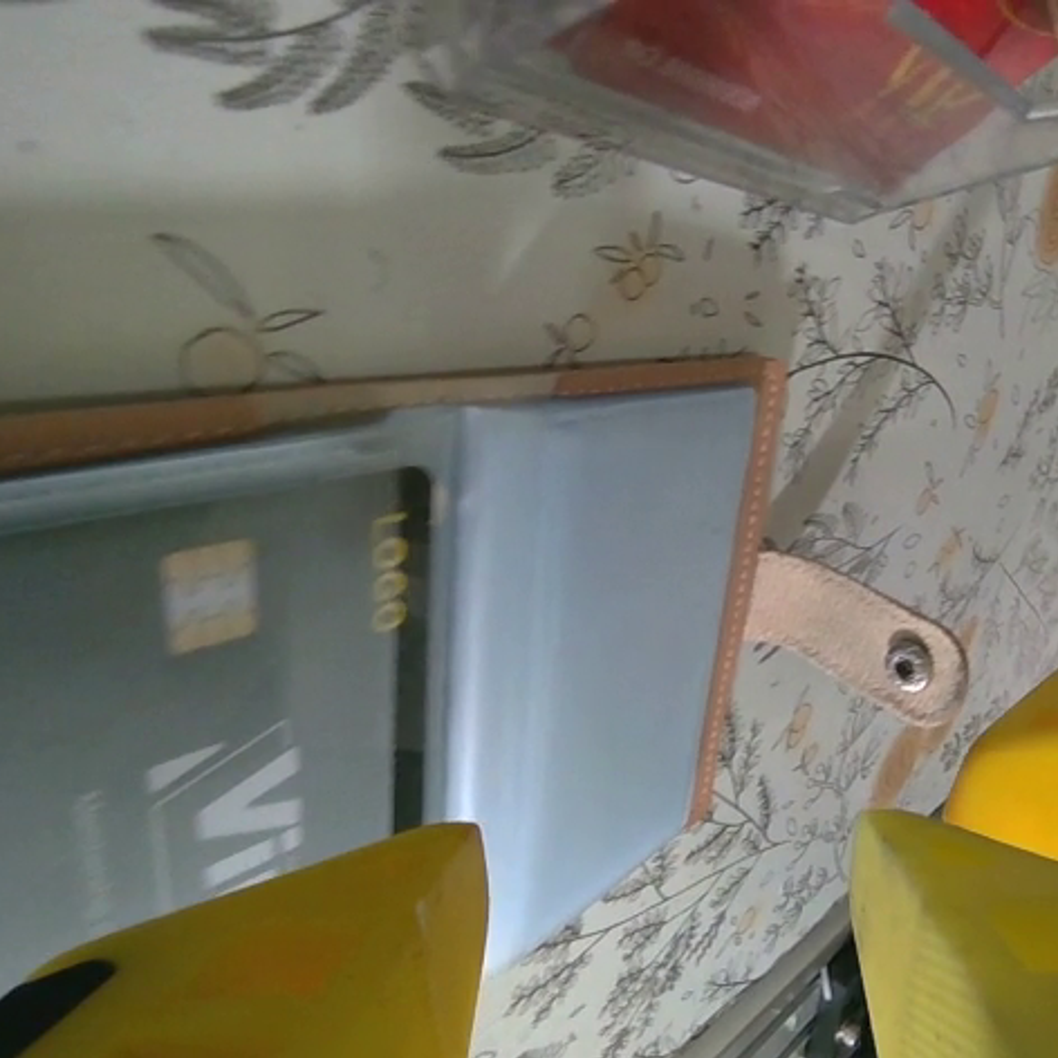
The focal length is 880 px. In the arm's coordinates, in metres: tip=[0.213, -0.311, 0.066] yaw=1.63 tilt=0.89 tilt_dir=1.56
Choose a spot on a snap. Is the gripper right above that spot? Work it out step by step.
Snap: at (908, 662)
Going straight down, the gripper lands at: (436, 711)
Error right in the image ~ 0.090 m
Error up in the image ~ -0.032 m (measured parallel to the ground, though from here the point appears above the landing spot)
Image right, in the arm's axes = (cos(yaw), sin(yaw)) = (cos(1.63), sin(1.63)) = (-0.059, 0.998)
Image up, in the arm's axes = (-sin(yaw), cos(yaw)) = (-0.998, -0.059)
Move = error right * image right + error up * image up = 0.090 * (-0.059, 0.998) + (-0.032) * (-0.998, -0.059) = (0.027, 0.092) m
New position = tip + move = (0.213, -0.311) + (0.027, 0.092) = (0.240, -0.219) m
Distance to move = sqrt(0.027**2 + 0.092**2) = 0.096 m
Lined up (within 0.02 m)? 0.096 >= 0.02, so no
